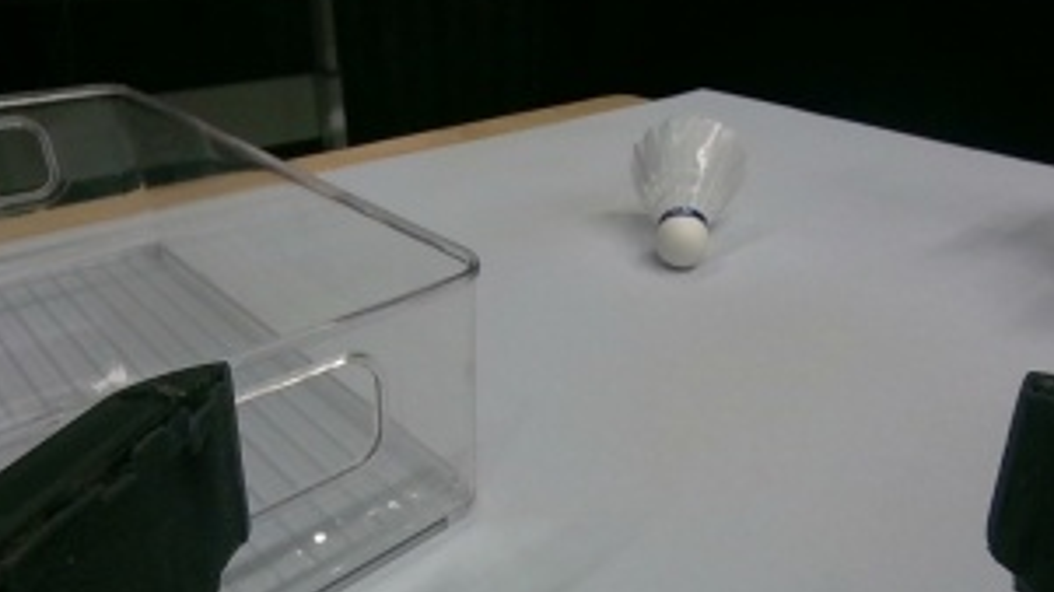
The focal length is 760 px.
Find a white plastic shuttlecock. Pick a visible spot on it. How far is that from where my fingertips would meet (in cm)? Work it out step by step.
Where the fingertips would meet: at (615, 411), depth ≈ 11.2 cm
White plastic shuttlecock: at (688, 148), depth ≈ 38.9 cm
Forward = object depth - fingertip depth = 38.9 - 11.2 = 27.7 cm
Right of the fingertips ≈ 6.4 cm
Down from the fingertips ≈ -11.8 cm
Distance = sqrt(forward^2 + right^2 + down^2) = sqrt(27.7^2 + 6.4^2 + (-11.8)^2) = 30.8 cm
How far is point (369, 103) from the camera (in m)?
1.835
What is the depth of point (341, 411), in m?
0.255
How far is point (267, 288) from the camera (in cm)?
28.6
